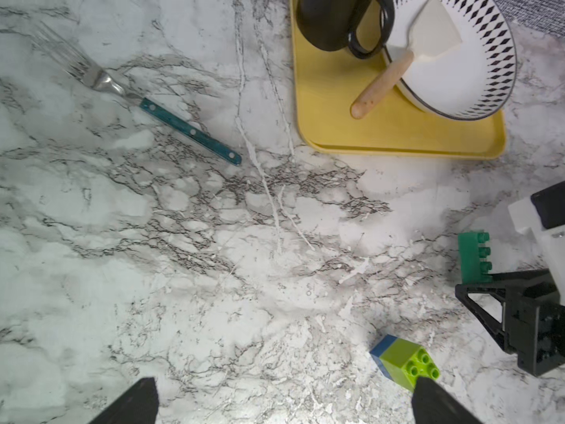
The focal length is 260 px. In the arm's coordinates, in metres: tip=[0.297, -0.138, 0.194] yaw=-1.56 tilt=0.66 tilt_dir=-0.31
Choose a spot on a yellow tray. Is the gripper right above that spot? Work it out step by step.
Yellow tray: at (396, 130)
Going straight down, the gripper lands at: (238, 321)
Error right in the picture: about 0.195 m
Error up in the picture: about 0.218 m
Picture right, in the arm's axes = (cos(yaw), sin(yaw)) = (cos(-1.56), sin(-1.56)) = (0.011, -1.000)
Picture up, in the arm's axes = (-sin(yaw), cos(yaw)) = (1.000, 0.011)
Move = error right * picture right + error up * picture up = 0.195 * (0.011, -1.000) + 0.218 * (1.000, 0.011) = (0.220, -0.193) m
New position = tip + move = (0.297, -0.138) + (0.220, -0.193) = (0.517, -0.331) m
Length of the move = sqrt(0.220^2 + (-0.193)^2) = 0.293 m
Lined up (within 0.02 m)? 0.293 >= 0.02, so no
